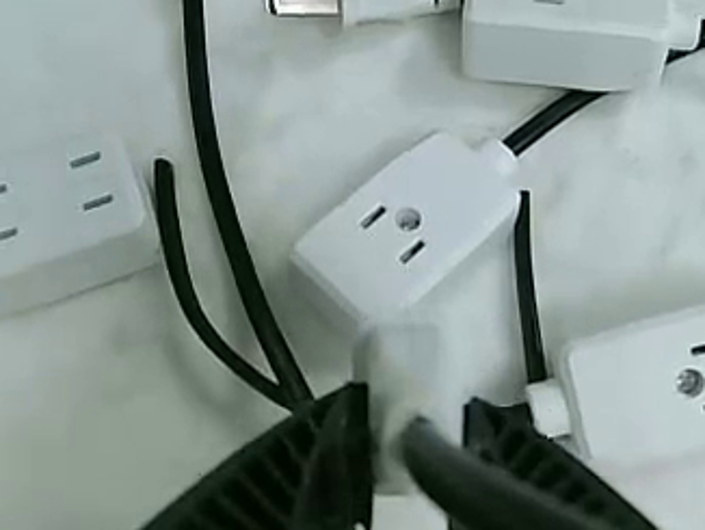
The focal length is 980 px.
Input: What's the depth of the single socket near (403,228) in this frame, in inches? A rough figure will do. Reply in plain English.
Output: The z-distance from the camera to the single socket near (403,228) is 9 in.
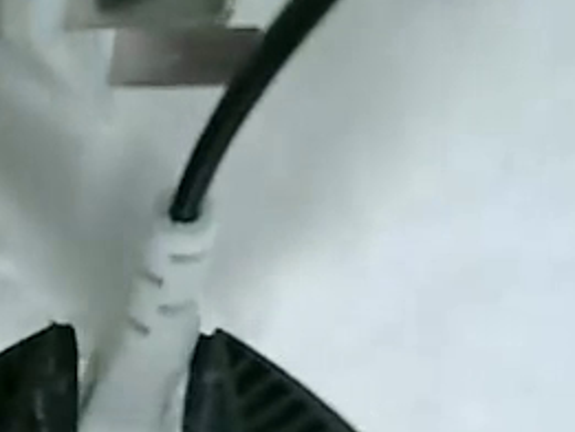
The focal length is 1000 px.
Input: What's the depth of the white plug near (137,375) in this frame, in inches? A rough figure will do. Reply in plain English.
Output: The z-distance from the camera to the white plug near (137,375) is 5 in.
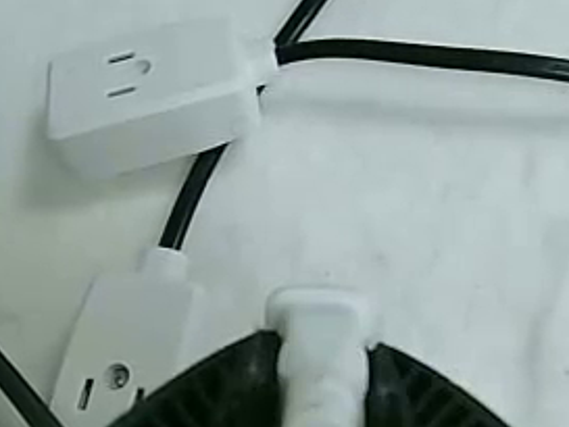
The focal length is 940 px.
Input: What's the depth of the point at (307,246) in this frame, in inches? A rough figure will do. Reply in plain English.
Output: The z-distance from the camera to the point at (307,246) is 9 in.
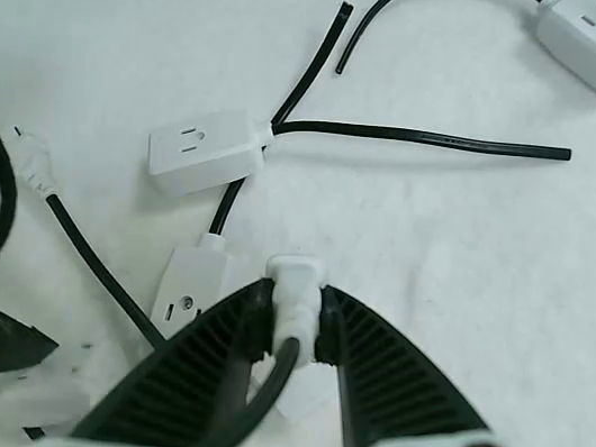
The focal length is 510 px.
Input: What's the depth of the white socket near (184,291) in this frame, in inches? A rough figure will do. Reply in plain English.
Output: The z-distance from the camera to the white socket near (184,291) is 8 in.
